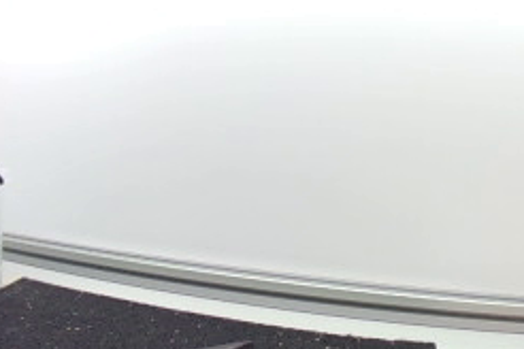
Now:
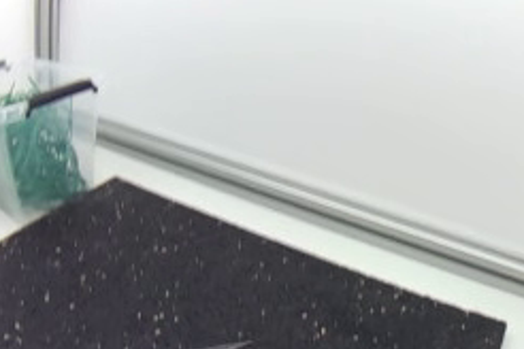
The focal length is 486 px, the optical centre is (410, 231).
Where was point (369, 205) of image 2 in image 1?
[275, 272]
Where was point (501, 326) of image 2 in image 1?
[430, 347]
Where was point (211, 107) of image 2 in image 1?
[111, 202]
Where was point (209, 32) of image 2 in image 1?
[104, 127]
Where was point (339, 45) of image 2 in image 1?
[226, 119]
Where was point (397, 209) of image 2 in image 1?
[303, 271]
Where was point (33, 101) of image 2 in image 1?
out of view
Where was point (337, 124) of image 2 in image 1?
[233, 197]
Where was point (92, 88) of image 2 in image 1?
out of view
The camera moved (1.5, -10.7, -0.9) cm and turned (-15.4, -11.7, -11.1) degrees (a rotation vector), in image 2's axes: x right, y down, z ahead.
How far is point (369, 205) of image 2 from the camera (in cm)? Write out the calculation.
In image 1: (275, 272)
Lens distortion: small
With the camera's turn undone = (275, 272) rotated by (15.4, 11.7, 11.1) degrees = (383, 124)
Parallax in y = 124 - 205 = -81 px
Pixels from centre = 124 - 231 = -107 px
Depth = (focal length * move down - pixels from centre * move ahead) / parallax = (486 * (-10.7) - (-107) * (-0.9)) / (-81) = (-5200.2 - 96.3) / (-81) = -5296.5 / (-81) = 65.4 cm
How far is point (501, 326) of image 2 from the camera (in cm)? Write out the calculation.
In image 1: (430, 347)
Lens distortion: small
With the camera's turn undone = (430, 347) rotated by (15.4, 11.7, 11.1) degrees = (519, 227)
Parallax in y = 227 - 326 = -99 px
Pixels from centre = 227 - 231 = -4 px
Depth = (focal length * move down - pixels from centre * move ahead) / parallax = (486 * (-10.7) - (-4) * (-0.9)) / (-99) = (-5200.2 - 3.6) / (-99) = -5203.8 / (-99) = 52.6 cm
